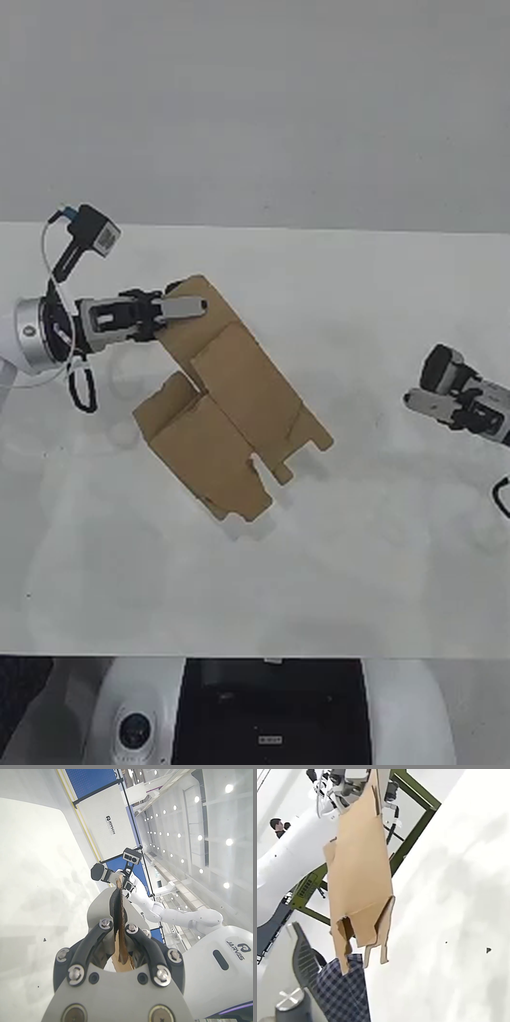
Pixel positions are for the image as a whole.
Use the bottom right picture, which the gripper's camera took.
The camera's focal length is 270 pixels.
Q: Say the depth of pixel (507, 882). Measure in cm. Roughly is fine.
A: 34 centimeters
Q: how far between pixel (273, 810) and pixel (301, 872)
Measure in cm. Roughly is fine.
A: 561 centimeters
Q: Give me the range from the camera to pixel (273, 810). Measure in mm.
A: 5588 millimeters
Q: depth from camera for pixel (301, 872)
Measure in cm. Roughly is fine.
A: 54 centimeters
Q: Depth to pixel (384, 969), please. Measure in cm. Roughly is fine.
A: 55 centimeters
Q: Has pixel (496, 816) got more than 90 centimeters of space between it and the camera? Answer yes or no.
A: no
